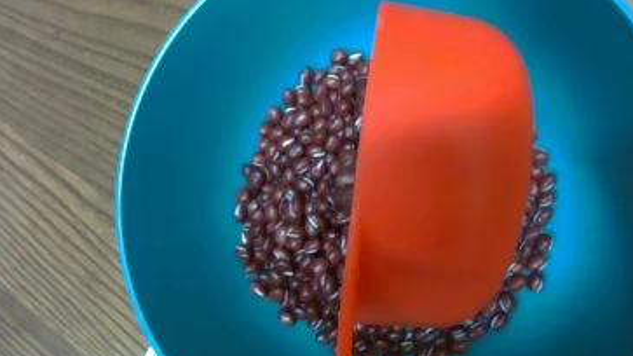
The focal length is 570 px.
the spot at (88, 219) depth from viewpoint ... 30.4 centimetres
the spot at (276, 182) depth from viewpoint ... 22.1 centimetres
the spot at (417, 4) depth from viewpoint ... 20.5 centimetres
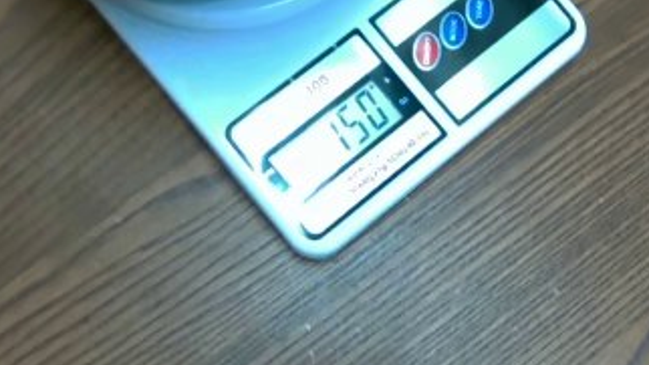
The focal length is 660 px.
the spot at (323, 301) depth from viewpoint ... 25.4 centimetres
the spot at (635, 117) depth from viewpoint ... 27.3 centimetres
the spot at (57, 303) depth from viewpoint ... 25.6 centimetres
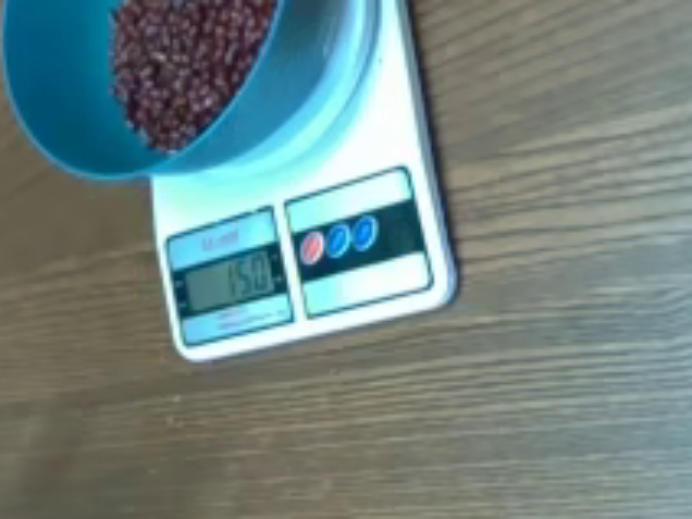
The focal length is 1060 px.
the spot at (448, 425) depth from viewpoint ... 46.4 centimetres
the spot at (181, 21) depth from viewpoint ... 49.4 centimetres
the spot at (530, 122) depth from viewpoint ... 45.7 centimetres
